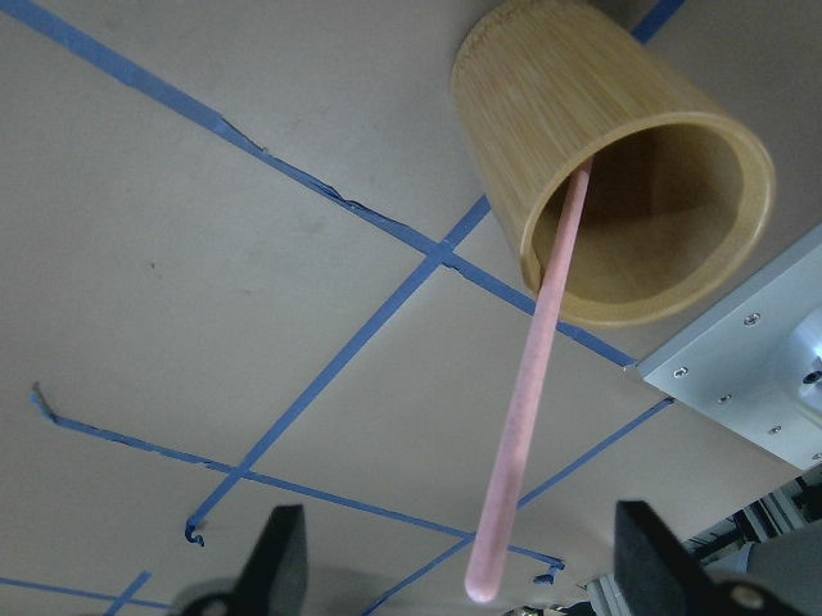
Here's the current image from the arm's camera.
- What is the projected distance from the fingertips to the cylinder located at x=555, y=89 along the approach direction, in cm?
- ~4.7 centimeters
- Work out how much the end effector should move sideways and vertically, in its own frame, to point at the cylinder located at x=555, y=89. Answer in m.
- Right 0.034 meters, up 0.124 meters
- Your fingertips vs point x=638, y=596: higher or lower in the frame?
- Higher
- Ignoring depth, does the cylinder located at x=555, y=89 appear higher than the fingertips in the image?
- Yes
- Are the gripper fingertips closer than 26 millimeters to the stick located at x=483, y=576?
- Yes
